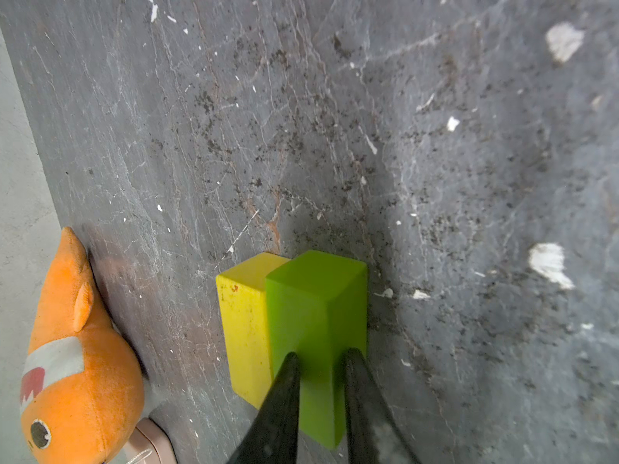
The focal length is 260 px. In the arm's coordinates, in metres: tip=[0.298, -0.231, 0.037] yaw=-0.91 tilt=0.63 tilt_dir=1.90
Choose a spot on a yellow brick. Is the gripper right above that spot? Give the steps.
Yellow brick: at (243, 321)
Where the gripper would land: (322, 368)
Gap right in the image: about -0.036 m
Gap up in the image: about 0.009 m
Image right, in the arm's axes = (cos(yaw), sin(yaw)) = (cos(-0.91), sin(-0.91)) = (0.614, -0.790)
Image up, in the arm's axes = (-sin(yaw), cos(yaw)) = (0.790, 0.614)
Move = gap right * image right + gap up * image up = -0.036 * (0.614, -0.790) + 0.009 * (0.790, 0.614) = (-0.015, 0.034) m
New position = tip + move = (0.298, -0.231) + (-0.015, 0.034) = (0.283, -0.197) m
Distance to move = sqrt((-0.015)^2 + 0.034^2) = 0.037 m
Lined up (within 0.02 m)? 0.037 >= 0.02, so no
